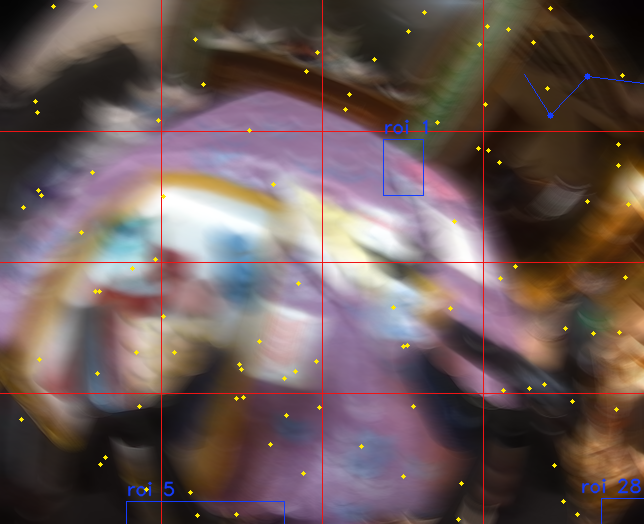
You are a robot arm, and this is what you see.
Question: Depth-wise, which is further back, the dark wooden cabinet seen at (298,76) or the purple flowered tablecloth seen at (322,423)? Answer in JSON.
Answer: {"result": "dark wooden cabinet"}

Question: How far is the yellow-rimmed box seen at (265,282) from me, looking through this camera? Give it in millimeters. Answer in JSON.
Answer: {"result_mm": 216}

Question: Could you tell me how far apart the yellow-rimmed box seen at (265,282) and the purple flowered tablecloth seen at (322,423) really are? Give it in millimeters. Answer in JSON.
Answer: {"result_mm": 136}

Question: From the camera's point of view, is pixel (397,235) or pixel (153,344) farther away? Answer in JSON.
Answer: {"result": "pixel (397,235)"}

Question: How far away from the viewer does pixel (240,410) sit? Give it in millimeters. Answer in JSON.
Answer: {"result_mm": 177}

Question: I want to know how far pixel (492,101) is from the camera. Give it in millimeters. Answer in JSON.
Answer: {"result_mm": 2645}

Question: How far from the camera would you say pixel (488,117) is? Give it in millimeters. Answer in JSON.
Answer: {"result_mm": 2878}

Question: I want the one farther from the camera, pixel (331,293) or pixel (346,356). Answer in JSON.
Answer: {"result": "pixel (331,293)"}

